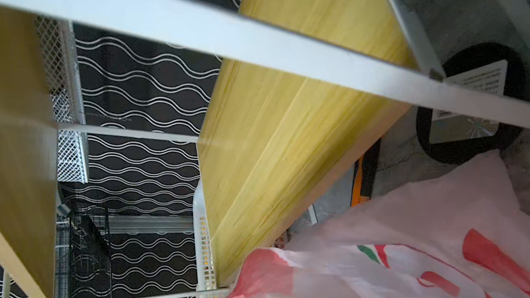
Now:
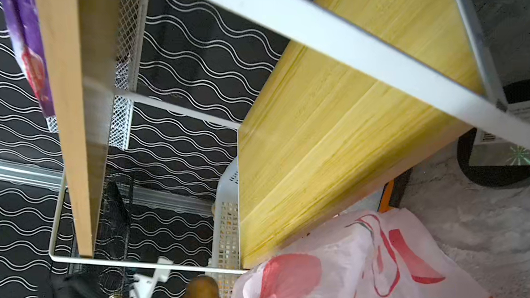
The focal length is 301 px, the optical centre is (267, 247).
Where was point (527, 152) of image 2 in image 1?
[485, 123]
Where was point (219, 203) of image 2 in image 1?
[197, 219]
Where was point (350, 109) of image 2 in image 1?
[290, 104]
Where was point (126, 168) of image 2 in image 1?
[98, 199]
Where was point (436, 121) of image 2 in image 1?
[372, 104]
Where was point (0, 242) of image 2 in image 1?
out of view
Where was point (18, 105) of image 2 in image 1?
out of view
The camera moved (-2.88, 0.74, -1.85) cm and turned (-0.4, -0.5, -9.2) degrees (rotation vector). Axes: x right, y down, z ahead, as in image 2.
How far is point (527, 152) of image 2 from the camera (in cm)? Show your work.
In image 1: (485, 123)
Lens distortion: small, but non-square pixels can throw off triangulation
Depth ≈ 23.7 cm
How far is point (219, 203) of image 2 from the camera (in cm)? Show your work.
In image 1: (197, 219)
Lens distortion: small
With the camera's turn undone = (197, 219) rotated by (0.4, 0.5, 9.2) degrees = (205, 206)
Shift in x = 205 - 219 = -14 px
Pixels from centre = 205 - 267 = -62 px
Depth = (focal length * move right - pixels from centre * move ahead) / shift = (301 * (-2.88) - (-62) * (-1.85)) / (-14) = (-866.88 - 114.7) / (-14) = -981.58 / (-14) = 70.1 cm
